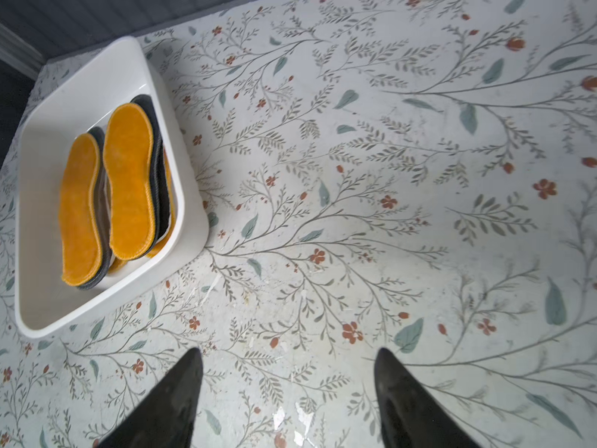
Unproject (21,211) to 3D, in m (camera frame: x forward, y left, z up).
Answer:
(0.332, 0.381, 0.017)

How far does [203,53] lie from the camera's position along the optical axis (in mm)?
409

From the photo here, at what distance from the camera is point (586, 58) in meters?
0.243

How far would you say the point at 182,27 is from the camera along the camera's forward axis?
444 mm

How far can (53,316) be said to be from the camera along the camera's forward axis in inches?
11.56

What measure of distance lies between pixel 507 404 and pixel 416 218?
15.0 centimetres

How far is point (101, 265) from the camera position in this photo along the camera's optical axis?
0.308m

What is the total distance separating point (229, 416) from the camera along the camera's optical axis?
256 mm

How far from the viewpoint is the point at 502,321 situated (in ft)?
0.698

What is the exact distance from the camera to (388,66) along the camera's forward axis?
30.3 centimetres

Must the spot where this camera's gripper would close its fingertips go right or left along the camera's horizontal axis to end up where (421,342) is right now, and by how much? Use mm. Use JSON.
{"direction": "right", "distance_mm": 110}

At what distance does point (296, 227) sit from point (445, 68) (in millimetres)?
234

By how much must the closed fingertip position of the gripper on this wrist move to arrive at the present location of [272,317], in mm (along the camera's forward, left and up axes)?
(173, 26, -43)

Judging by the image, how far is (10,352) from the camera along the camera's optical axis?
366mm

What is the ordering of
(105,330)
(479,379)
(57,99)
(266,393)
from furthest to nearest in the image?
(57,99), (105,330), (266,393), (479,379)

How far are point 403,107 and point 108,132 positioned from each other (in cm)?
40.8

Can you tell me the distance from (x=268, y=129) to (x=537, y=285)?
31.1 cm

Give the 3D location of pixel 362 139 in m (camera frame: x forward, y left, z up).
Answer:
(0.289, -0.073, 0.091)

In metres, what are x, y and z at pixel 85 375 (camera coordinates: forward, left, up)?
(0.319, 0.277, -0.183)

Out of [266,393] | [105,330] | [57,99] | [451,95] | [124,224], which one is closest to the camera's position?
[266,393]

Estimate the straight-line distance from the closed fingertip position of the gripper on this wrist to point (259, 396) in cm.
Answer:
19.6

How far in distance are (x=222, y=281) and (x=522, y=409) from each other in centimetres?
28.5

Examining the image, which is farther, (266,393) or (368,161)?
(368,161)

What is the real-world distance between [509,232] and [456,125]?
0.110 metres

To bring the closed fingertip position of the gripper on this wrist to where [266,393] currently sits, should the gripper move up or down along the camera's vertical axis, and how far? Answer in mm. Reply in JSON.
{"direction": "down", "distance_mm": 108}

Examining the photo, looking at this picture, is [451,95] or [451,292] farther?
[451,95]
